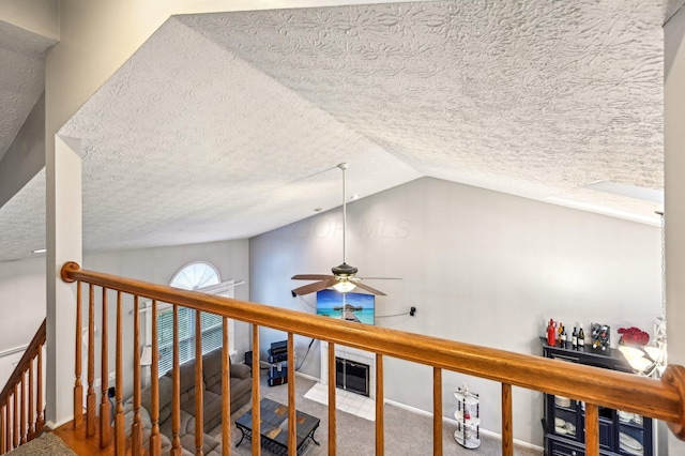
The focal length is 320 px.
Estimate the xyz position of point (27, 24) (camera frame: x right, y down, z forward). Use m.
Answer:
(-1.51, -0.98, 1.51)

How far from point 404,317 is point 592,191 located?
375 cm

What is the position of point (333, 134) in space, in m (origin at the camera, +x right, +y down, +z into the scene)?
(-0.08, -0.78, 2.64)

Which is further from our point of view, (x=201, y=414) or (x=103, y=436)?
(x=103, y=436)

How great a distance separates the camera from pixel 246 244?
24.3ft

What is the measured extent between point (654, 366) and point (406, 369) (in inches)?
156

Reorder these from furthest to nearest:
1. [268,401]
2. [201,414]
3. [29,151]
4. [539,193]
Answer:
[268,401], [539,193], [29,151], [201,414]

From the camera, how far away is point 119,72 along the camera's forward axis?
1.36 m

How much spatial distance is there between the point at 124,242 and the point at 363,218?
3846 millimetres

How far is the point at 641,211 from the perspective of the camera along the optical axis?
10.6 feet

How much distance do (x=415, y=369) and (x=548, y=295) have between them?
2.48m

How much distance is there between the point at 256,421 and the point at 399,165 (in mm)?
3694

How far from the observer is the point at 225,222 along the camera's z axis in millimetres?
4805

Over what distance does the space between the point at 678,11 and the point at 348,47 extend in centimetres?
86

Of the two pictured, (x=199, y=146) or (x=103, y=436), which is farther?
(x=199, y=146)

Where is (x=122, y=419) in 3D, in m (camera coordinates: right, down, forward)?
(-1.03, 0.89, 1.48)

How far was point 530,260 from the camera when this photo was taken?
475 centimetres

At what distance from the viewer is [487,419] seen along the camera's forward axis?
4.98 m

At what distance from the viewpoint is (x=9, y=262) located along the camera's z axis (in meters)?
3.80

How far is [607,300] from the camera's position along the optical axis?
4242 mm

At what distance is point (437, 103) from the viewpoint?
4.83ft

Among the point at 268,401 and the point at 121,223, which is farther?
the point at 268,401

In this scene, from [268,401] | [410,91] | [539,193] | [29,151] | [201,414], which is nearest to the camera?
[201,414]
